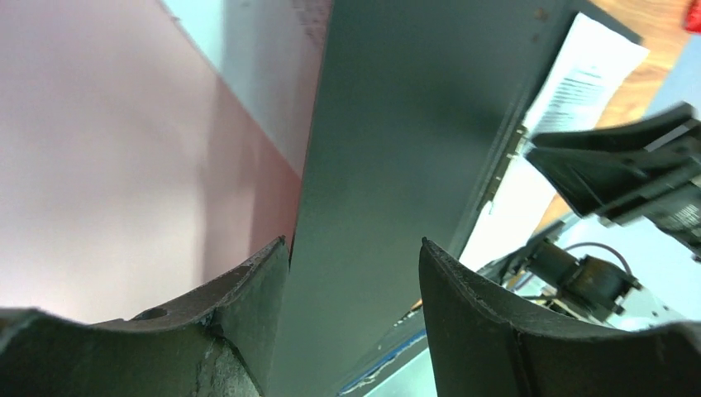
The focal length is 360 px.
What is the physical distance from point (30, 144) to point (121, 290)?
74 mm

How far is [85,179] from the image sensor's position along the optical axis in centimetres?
12.6

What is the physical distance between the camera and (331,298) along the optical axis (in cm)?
25.5

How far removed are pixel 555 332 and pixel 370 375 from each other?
0.413 m

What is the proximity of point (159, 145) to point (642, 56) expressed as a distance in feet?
1.933

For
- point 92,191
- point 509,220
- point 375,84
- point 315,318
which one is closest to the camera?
point 92,191

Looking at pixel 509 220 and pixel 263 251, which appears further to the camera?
pixel 509 220

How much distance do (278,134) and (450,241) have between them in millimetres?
244

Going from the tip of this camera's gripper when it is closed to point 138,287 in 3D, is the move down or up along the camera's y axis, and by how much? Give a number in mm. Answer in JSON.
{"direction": "down", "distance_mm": 22}

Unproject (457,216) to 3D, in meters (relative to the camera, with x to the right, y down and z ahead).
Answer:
(0.096, 0.014, 0.342)

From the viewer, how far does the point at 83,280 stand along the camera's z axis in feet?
0.474

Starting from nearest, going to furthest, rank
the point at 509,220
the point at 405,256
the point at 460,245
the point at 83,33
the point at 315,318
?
1. the point at 83,33
2. the point at 315,318
3. the point at 405,256
4. the point at 460,245
5. the point at 509,220

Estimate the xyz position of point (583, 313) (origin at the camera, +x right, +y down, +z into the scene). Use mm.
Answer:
(339, 169, 531)

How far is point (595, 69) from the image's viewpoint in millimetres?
377

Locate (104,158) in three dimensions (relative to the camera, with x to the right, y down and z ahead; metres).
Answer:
(-0.090, -0.015, 0.126)

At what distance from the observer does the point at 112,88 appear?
0.117 metres

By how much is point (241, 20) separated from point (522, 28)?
0.207 meters

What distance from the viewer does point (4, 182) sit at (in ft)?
0.366

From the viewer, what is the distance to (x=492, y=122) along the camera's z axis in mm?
293

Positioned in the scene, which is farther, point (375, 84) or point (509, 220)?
point (509, 220)

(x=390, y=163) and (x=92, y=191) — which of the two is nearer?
(x=92, y=191)

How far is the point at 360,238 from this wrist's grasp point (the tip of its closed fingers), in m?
0.094

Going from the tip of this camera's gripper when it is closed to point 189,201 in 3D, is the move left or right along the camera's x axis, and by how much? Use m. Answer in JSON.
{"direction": "left", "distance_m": 0.072}

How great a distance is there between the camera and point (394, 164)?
9.03 inches

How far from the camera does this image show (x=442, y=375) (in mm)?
106

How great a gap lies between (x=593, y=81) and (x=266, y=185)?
390 millimetres

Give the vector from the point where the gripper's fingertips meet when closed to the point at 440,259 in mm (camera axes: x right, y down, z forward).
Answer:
(28, 1, -34)
